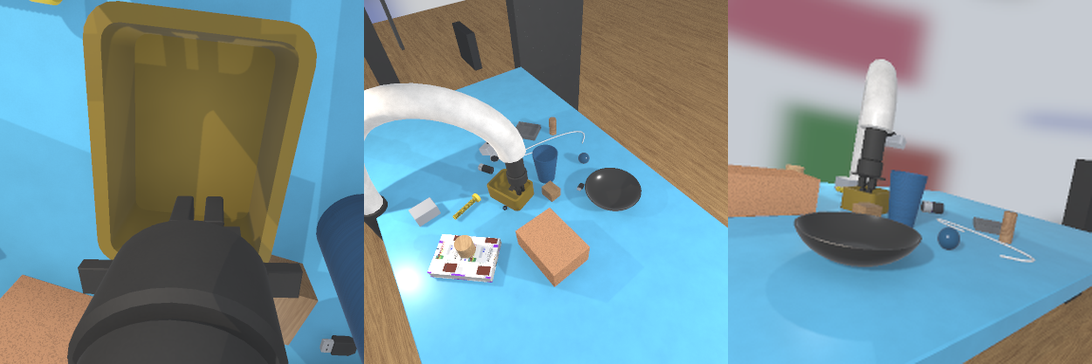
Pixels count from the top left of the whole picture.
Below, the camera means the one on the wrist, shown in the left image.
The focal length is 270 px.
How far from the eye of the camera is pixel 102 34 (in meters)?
0.110

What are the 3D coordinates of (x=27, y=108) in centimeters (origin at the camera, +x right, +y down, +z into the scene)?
(-9.5, -4.6, 18.0)

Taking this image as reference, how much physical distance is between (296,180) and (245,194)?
1.42 inches

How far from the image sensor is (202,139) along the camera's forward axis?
6.71 inches

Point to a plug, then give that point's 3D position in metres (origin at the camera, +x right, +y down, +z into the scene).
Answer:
(339, 346), at (0.140, 0.145, 0.226)

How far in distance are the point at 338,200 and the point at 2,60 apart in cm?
23.1

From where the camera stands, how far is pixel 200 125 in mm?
167

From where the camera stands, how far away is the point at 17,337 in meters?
0.199

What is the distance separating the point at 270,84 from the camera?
0.151 metres

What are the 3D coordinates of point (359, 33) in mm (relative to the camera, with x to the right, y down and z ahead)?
(99, -83, 136)

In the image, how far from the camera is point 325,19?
0.136m

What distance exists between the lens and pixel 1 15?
16.0cm

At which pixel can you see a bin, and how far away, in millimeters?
(192, 116), 165 millimeters

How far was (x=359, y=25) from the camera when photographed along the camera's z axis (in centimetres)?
13.5

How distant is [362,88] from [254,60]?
2.67 inches

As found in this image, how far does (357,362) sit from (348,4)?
0.302 metres
